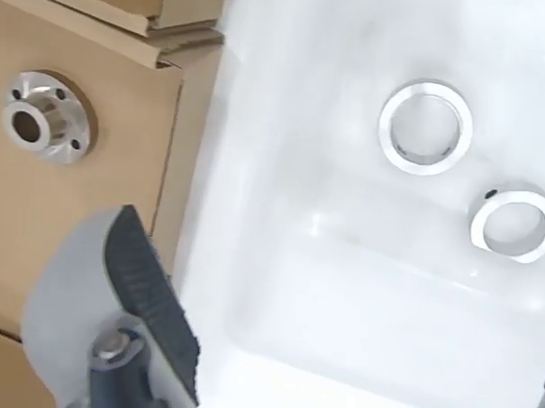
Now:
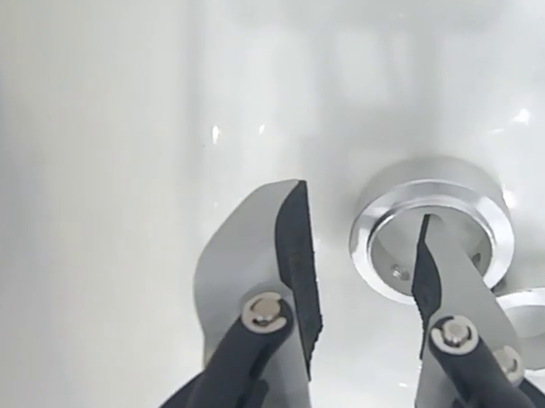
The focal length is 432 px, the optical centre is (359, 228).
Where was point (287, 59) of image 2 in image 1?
[398, 47]
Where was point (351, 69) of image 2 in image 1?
[431, 56]
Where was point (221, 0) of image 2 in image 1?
[371, 13]
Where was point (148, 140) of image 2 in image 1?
[306, 86]
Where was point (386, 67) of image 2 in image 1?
[450, 56]
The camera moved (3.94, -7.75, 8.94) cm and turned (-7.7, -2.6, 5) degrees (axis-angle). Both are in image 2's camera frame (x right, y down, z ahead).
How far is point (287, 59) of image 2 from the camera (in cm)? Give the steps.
In image 1: (398, 47)
Lens distortion: small
Corrected for the turn = (398, 47) rotated by (7.7, 2.6, -5) degrees = (401, -31)
Shift in x = 401 - 287 = 114 px
Pixels from centre = 401 - 359 = 42 px
Depth = (focal length × move right - pixels from centre × move ahead) / shift = (432 × 3.94 - 42 × 8.94) / 114 = (1702.08 - 375.48) / 114 = 1326.6 / 114 = 11.6 cm
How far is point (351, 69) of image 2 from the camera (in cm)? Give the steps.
In image 1: (431, 56)
Lens distortion: small
Corrected for the turn = (431, 56) rotated by (7.7, 2.6, -5) degrees = (438, -24)
Shift in y = -24 - 69 = -93 px
Pixels from centre = -24 - 228 = -252 px
Depth = (focal length × move down - pixels from centre × move ahead) / shift = (432 × (-7.75) - (-252) × 8.94) / (-93) = (-3348 - (-2252.88)) / (-93) = -1095.12 / (-93) = 11.8 cm
